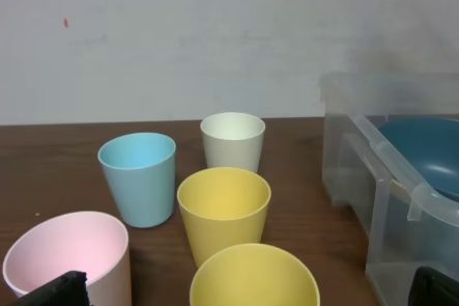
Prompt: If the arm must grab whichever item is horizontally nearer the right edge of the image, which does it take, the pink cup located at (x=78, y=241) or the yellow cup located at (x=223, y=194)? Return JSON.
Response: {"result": "the yellow cup"}

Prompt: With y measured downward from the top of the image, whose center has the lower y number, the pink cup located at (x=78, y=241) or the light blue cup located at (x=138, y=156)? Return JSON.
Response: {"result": "the light blue cup"}

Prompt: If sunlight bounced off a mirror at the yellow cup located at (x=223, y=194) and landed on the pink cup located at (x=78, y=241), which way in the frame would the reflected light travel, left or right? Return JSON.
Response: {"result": "left"}

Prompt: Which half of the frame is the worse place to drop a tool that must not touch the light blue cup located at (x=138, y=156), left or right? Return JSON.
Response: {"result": "left"}

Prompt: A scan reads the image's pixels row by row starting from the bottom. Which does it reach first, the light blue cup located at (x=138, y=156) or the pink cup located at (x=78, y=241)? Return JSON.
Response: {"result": "the pink cup"}

